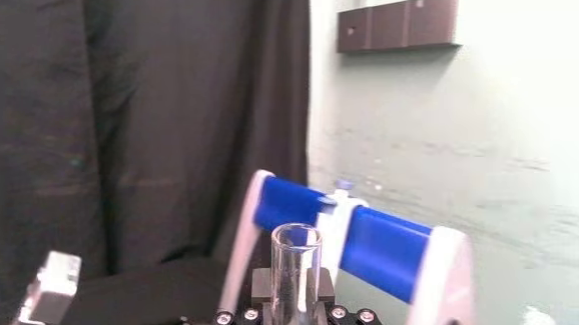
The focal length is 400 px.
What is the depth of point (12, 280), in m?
0.71
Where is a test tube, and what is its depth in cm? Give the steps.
Location: (303, 259)
Edges: (271, 292), (317, 293)
Apparent size = sqrt((317 - 271)^2 + (293 - 292)^2) = 46 px
True size ≈ 1.6 cm
Distance from the camera = focal length * true size / apparent size = 400 * 1.6 / 46 = 13.9 cm
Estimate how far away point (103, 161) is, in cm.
76.3
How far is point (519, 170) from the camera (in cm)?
63.9
